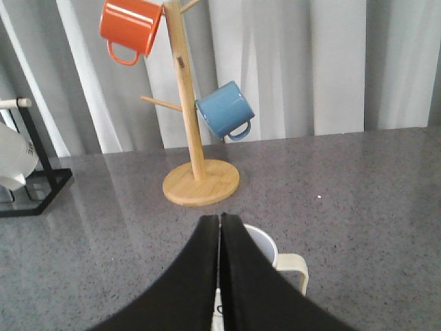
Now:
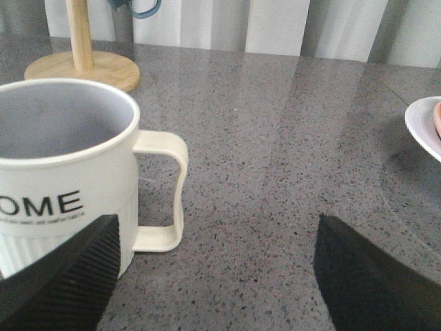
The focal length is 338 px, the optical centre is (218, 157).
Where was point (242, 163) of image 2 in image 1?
[334, 246]
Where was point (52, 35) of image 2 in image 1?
[165, 147]
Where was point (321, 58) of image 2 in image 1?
[383, 129]
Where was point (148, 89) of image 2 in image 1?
[248, 187]
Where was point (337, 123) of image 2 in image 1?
[407, 198]
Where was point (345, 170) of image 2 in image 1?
[418, 245]
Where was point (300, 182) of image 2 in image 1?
[383, 259]
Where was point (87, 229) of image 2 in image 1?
on the gripper
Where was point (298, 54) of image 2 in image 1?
[361, 130]
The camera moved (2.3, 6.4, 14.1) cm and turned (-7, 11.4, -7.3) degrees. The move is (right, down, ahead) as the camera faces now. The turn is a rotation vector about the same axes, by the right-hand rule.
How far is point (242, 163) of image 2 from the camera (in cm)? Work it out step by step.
In image 1: (334, 246)
Lens distortion: small
With the camera's turn undone = (334, 246) rotated by (7, -11.4, 7.3) degrees = (252, 209)
Shift in y = 209 - 163 = 46 px
Pixels from centre = 209 - 157 = 52 px
Depth = (focal length · move down - pixels from centre · move ahead) / shift = (338 · 6.4 - 52 · 14.1) / 46 = (2163.2 - 733.2) / 46 = 1430 / 46 = 31.1 cm
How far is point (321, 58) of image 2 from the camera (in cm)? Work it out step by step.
In image 1: (383, 129)
Lens distortion: small
With the camera's turn undone = (383, 129) rotated by (7, -11.4, 7.3) degrees = (312, 106)
Shift in y = 106 - 58 = 48 px
Pixels from centre = 106 - 157 = -51 px
Depth = (focal length · move down - pixels from centre · move ahead) / shift = (338 · 6.4 - (-51) · 14.1) / 48 = (2163.2 - (-719.1)) / 48 = 2882.3 / 48 = 60.0 cm
